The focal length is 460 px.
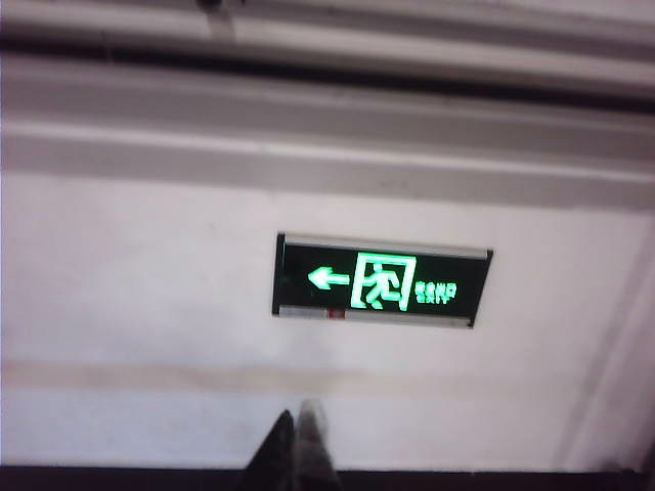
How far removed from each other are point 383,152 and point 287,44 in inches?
7.62

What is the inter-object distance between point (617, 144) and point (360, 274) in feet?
1.388

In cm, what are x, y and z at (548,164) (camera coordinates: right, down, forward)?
(31.6, -11.8, 68.8)

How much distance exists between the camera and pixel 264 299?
73.8cm

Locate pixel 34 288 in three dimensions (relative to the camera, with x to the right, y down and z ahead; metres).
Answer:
(-0.448, 0.067, 0.700)

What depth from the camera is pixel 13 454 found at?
818 millimetres

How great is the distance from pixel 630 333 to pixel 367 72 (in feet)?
2.097

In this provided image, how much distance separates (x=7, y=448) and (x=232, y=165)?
0.656 metres

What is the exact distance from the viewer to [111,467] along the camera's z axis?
852 mm

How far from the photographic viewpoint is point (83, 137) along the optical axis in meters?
0.626

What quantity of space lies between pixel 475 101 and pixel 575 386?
556 mm

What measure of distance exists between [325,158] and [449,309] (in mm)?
326

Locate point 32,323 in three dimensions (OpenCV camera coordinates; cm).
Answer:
(-46.6, 12.3, 72.3)

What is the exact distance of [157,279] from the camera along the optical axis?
0.711m

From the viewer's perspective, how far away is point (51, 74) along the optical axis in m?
0.593

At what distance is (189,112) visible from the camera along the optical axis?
623 millimetres

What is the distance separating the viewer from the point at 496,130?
66.5 centimetres

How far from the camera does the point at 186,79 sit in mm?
608
